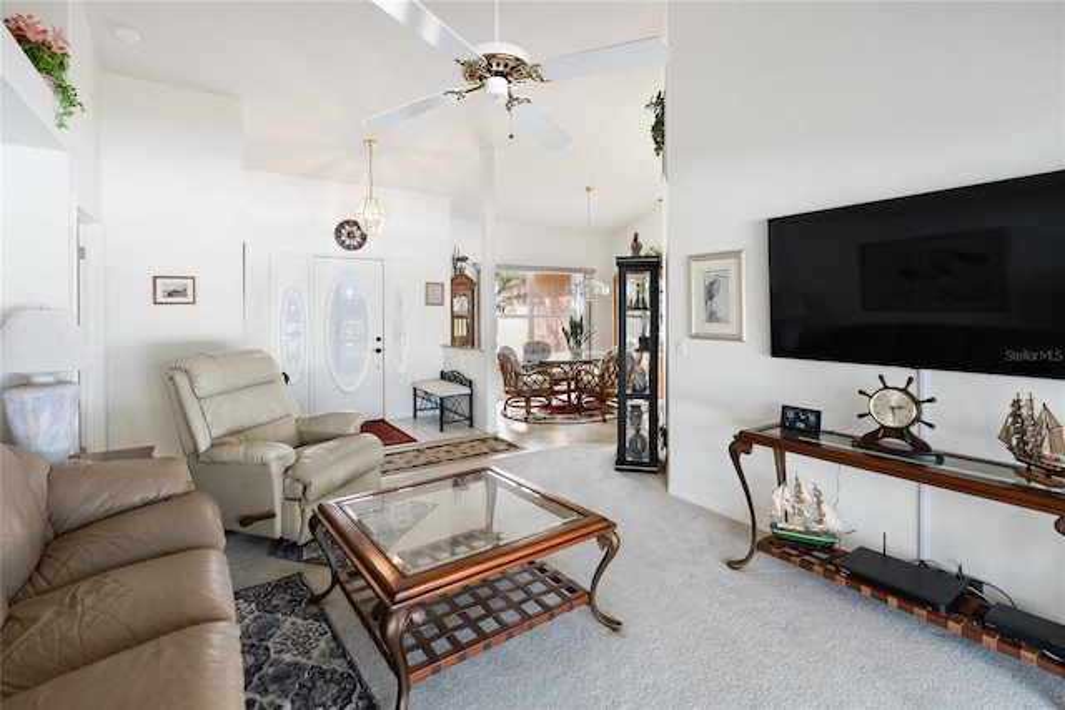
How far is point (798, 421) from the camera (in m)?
2.490
